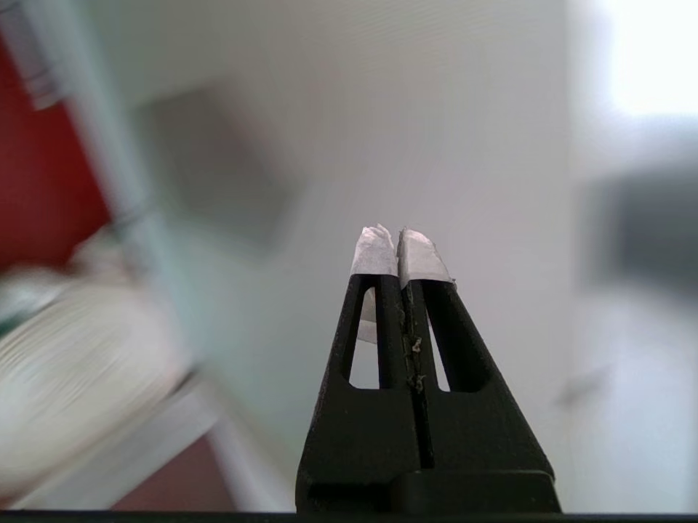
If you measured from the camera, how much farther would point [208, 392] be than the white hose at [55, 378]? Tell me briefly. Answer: By about 102 mm.
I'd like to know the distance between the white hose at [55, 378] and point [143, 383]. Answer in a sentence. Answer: It comes to 107 mm.
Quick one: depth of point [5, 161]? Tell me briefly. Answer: Approximately 610 mm.
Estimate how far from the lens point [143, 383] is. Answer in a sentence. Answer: That's 652 mm.
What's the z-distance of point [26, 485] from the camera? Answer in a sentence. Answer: I'd estimate 562 mm.
